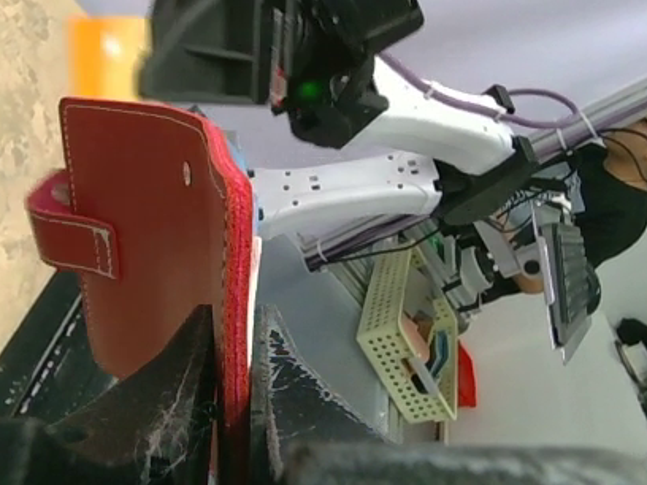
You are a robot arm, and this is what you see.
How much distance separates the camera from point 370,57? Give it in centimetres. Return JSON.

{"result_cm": 41}

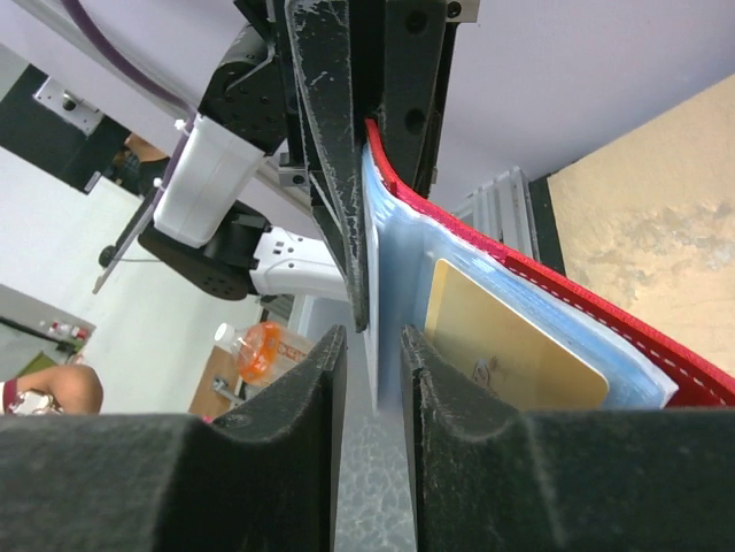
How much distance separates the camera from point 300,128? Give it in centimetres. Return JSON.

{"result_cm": 21}

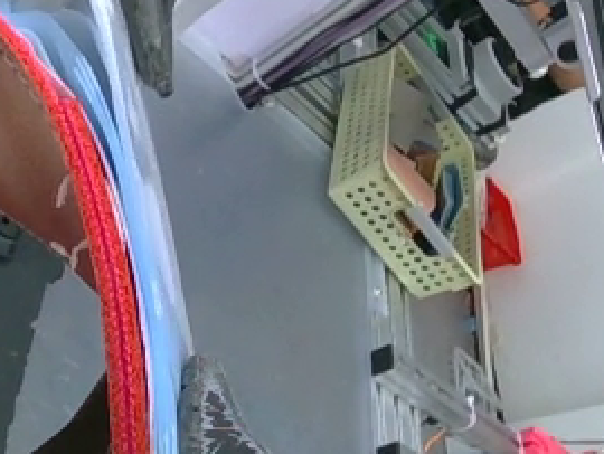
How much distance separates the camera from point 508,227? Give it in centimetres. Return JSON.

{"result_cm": 361}

